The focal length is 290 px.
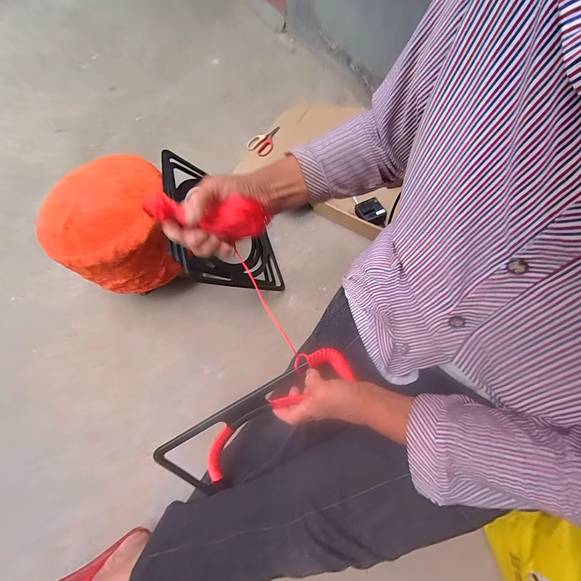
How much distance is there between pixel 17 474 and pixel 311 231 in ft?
3.270

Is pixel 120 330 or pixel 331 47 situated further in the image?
pixel 331 47

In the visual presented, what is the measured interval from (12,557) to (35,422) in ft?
0.939

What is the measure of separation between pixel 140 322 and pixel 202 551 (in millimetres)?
590

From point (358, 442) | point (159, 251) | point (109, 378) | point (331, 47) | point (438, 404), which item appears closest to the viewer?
point (438, 404)

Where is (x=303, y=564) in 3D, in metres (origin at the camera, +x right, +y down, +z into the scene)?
(0.016, 0.332, 0.346)

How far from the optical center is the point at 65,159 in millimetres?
1021

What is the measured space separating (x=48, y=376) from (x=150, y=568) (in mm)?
578

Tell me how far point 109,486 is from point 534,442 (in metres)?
0.866

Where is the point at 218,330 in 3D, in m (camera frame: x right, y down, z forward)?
(-0.203, 0.113, 0.806)

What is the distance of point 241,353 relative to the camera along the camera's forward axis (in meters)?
0.771

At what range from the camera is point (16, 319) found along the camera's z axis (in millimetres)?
857

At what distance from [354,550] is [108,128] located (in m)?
1.344

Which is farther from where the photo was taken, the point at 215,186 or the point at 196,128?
the point at 196,128

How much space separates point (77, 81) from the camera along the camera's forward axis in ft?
3.417

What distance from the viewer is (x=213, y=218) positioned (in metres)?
0.363

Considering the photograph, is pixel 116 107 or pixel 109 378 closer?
pixel 109 378

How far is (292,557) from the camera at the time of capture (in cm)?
35.1

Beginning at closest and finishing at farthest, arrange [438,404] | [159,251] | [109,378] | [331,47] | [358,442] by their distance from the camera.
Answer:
[438,404], [358,442], [159,251], [109,378], [331,47]

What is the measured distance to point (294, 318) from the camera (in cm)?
82.0

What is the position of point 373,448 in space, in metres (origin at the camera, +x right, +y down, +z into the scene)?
(0.111, 0.210, 0.381)

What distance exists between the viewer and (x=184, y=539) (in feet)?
1.500

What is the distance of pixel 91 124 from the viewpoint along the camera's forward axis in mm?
1022
